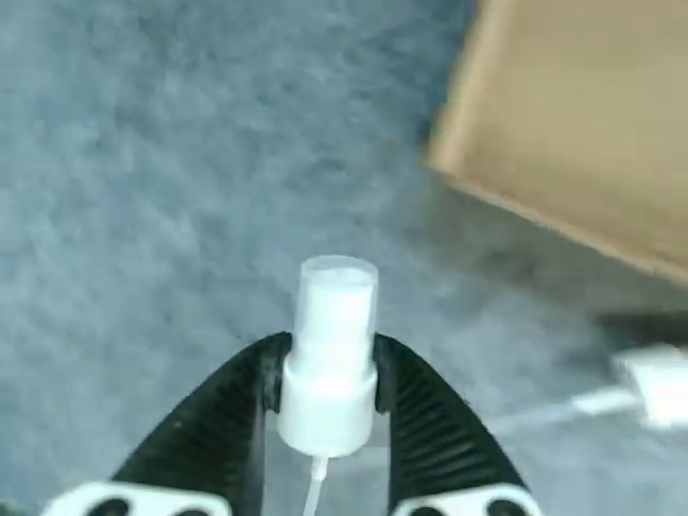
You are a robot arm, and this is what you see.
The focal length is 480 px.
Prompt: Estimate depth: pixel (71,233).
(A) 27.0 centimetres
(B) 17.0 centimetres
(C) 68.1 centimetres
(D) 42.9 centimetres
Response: (B) 17.0 centimetres

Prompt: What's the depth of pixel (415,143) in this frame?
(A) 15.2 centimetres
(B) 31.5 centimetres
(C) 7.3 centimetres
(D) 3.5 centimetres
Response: (A) 15.2 centimetres

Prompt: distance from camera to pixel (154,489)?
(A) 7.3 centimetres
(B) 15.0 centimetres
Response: (A) 7.3 centimetres

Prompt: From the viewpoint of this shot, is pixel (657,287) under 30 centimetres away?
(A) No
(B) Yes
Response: (B) Yes

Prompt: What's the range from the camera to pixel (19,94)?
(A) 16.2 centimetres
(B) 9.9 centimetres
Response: (A) 16.2 centimetres

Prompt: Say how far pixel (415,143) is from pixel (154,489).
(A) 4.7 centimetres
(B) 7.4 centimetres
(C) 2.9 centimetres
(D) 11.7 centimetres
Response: (D) 11.7 centimetres

